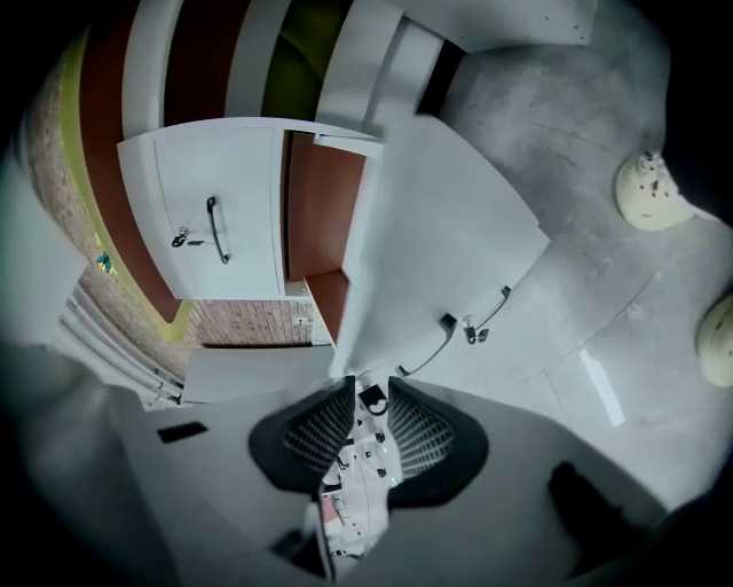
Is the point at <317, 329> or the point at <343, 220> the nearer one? The point at <343, 220>.
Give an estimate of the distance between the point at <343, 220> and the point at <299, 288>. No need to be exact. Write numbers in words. Eighteen centimetres.
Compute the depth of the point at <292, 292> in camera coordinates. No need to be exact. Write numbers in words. Thirty-six centimetres.
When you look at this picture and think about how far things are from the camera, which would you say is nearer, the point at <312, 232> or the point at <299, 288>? The point at <312, 232>.
